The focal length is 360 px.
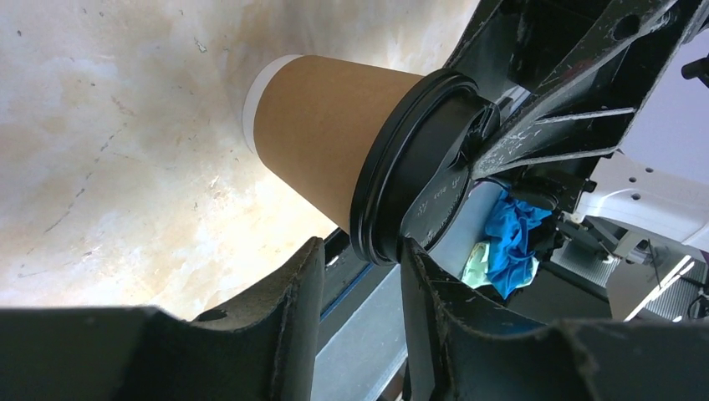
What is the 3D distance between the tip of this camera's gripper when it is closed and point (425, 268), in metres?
0.046

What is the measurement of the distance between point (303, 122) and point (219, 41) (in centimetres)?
5.1

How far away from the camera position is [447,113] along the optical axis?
129 mm

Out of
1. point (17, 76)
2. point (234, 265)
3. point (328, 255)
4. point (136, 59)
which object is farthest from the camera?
point (328, 255)

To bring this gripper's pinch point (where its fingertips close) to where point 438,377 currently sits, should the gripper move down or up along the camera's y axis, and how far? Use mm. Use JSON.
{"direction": "down", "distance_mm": 17}

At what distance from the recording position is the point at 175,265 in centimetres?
18.8

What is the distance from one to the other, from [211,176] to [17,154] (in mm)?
74

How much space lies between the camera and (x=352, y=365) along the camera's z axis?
505mm

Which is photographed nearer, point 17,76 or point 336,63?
point 17,76

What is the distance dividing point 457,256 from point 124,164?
2.319 feet

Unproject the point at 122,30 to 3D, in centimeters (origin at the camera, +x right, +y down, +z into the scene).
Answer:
(-8.2, -5.9, 12.3)

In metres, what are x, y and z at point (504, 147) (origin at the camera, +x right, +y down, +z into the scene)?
(0.066, -0.024, 0.166)

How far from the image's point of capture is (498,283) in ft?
3.009

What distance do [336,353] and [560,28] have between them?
1.285 ft

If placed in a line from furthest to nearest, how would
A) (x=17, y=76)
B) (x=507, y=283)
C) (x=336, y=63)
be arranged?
(x=507, y=283) → (x=336, y=63) → (x=17, y=76)

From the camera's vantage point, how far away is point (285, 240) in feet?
0.842

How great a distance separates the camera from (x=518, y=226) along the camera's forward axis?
84.1cm

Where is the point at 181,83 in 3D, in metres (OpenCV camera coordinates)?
(-0.073, -0.048, 0.147)

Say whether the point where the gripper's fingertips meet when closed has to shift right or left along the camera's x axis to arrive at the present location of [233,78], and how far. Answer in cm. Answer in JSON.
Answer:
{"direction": "left", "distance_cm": 5.8}

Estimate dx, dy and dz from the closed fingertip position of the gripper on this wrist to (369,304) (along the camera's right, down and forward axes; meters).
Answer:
(0.012, 0.110, 0.299)

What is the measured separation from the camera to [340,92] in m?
0.144

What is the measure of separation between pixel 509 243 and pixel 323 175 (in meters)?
0.806

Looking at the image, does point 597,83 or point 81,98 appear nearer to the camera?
point 81,98

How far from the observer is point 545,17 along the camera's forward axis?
0.190m

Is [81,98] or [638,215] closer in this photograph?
[81,98]

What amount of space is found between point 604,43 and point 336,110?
11.1 cm

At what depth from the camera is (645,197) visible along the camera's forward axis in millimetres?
372
